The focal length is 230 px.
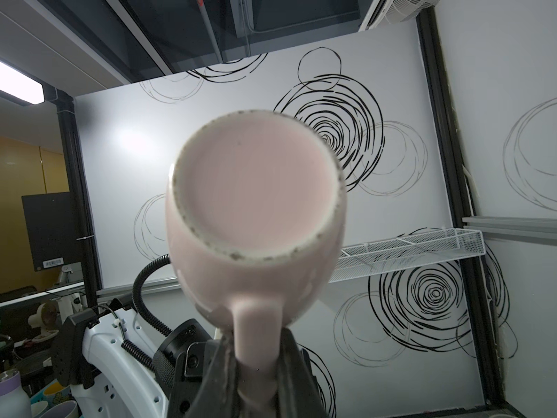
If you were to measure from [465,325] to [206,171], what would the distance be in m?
0.86

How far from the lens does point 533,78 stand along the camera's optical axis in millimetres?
488

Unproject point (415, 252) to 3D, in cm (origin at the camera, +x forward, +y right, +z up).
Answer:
(59.4, 32.4, -9.7)

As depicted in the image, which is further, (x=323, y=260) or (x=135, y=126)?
(x=135, y=126)

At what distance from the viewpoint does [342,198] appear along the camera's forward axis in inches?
2.69

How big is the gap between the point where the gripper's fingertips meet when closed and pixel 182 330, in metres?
0.18

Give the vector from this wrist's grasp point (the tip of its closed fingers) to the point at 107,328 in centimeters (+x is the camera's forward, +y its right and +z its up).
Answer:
(19.9, -21.9, -10.0)

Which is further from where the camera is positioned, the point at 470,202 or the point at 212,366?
the point at 470,202

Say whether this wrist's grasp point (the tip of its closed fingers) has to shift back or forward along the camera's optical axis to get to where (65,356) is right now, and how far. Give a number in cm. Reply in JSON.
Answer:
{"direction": "forward", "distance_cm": 20.6}

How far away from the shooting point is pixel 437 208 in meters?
0.68

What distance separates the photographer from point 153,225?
2.116 feet

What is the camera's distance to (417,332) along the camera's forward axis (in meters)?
0.67

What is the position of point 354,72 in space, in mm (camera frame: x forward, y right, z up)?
(677, 209, 359)

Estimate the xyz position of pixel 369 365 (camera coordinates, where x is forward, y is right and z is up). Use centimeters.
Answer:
(66.9, 24.4, -40.1)

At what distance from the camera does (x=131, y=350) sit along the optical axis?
0.924 feet

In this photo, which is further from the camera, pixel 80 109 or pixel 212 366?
pixel 80 109

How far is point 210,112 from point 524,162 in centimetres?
72.7

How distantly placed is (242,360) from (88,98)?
87.3 cm

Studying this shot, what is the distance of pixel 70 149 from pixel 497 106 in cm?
107.2

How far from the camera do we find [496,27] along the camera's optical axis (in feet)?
1.75

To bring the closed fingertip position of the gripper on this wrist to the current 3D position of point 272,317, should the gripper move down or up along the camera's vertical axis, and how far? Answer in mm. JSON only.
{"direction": "up", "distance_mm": 22}

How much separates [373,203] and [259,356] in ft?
2.18

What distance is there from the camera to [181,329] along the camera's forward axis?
0.24 meters

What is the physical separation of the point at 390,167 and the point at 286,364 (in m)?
0.70

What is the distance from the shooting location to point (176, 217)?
61mm
